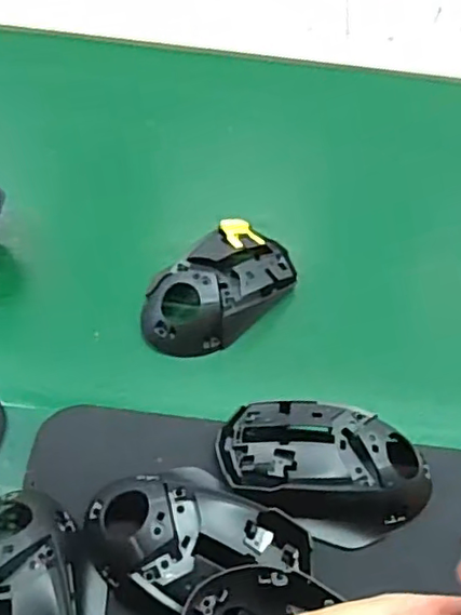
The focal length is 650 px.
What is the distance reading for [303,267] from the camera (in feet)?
2.981

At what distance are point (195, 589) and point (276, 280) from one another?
216 millimetres

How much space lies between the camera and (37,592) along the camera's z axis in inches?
11.21

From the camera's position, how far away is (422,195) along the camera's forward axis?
80.7 centimetres

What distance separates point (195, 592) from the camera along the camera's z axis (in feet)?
0.937

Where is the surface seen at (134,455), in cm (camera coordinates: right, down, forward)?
(-5.4, 8.4, 36.1)

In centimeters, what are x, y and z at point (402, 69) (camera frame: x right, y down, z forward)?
(16.8, -23.1, 65.6)

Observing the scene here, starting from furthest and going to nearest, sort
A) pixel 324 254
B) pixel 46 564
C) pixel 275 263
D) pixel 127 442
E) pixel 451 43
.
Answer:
pixel 324 254 → pixel 451 43 → pixel 275 263 → pixel 127 442 → pixel 46 564

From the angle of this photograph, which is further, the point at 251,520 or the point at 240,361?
the point at 240,361

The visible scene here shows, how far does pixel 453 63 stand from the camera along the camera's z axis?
26.07 inches

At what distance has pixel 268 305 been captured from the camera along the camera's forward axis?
441 millimetres

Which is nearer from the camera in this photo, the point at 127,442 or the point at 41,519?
the point at 41,519

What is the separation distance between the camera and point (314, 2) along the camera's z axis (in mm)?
700

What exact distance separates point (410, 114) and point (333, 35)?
14.5 centimetres

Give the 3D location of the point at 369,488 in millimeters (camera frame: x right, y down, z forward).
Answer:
(72, 93, 330)

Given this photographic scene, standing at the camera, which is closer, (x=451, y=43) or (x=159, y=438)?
(x=159, y=438)

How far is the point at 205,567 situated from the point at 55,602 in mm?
69

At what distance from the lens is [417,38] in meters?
0.677

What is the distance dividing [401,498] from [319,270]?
586mm

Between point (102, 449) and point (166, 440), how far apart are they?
0.037 metres

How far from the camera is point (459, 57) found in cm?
66.7

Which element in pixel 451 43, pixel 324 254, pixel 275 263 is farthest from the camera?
pixel 324 254

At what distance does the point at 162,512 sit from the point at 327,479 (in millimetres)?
87
